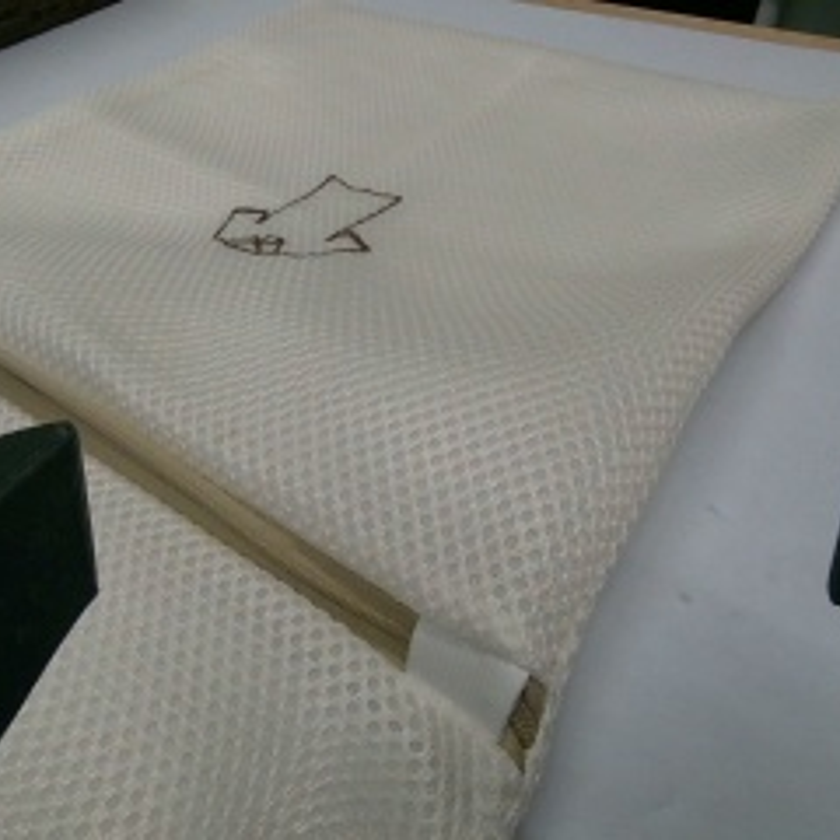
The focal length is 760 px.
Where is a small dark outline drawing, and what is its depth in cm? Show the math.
Location: (264, 243)
Edge pixels: (217, 227), (391, 208)
Size in pixels = √((391 − 217)² + (227 − 208)²) = 175 px
True size ≈ 6.3 cm
Depth = focal length × true size / size in pixels = 760 × 6.3 / 175 = 27.4 cm
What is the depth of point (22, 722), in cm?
14.7
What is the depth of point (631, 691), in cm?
15.3
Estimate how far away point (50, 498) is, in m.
0.081
